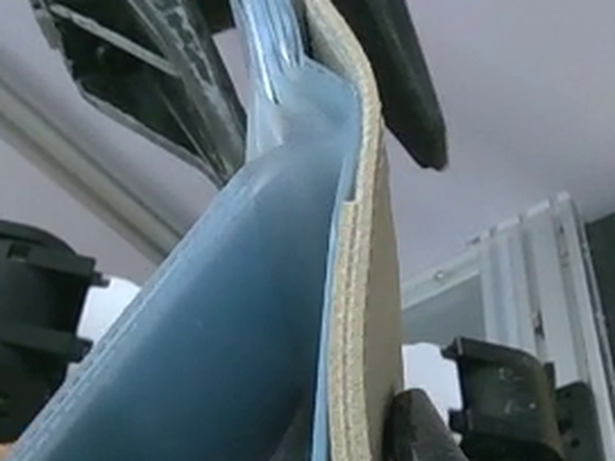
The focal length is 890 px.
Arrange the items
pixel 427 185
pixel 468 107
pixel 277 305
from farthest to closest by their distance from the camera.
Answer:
1. pixel 427 185
2. pixel 468 107
3. pixel 277 305

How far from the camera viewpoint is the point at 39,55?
0.683 m

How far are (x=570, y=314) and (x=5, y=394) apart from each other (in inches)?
16.56

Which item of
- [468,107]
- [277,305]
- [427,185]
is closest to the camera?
[277,305]

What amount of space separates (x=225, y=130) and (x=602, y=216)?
2.038 feet

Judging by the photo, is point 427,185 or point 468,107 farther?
point 427,185

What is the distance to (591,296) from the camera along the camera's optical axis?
65.9cm

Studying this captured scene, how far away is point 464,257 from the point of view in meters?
0.777

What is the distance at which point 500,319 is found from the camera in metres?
0.701

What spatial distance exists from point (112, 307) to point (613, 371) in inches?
14.08

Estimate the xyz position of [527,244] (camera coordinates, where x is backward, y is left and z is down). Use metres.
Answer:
(-0.738, -0.185, 0.012)

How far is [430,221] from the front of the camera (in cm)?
77.1

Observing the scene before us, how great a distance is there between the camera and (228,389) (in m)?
0.144

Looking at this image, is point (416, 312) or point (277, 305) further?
point (416, 312)

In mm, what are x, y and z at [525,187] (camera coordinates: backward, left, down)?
(-738, -182, -36)

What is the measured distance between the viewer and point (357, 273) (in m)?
0.114

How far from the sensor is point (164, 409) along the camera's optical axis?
0.467ft

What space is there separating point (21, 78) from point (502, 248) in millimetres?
404

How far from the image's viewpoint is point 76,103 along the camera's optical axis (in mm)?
707

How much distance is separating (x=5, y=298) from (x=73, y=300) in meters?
0.031

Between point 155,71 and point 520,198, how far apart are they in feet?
1.869

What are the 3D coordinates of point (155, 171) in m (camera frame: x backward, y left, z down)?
(-0.747, 0.123, -0.047)
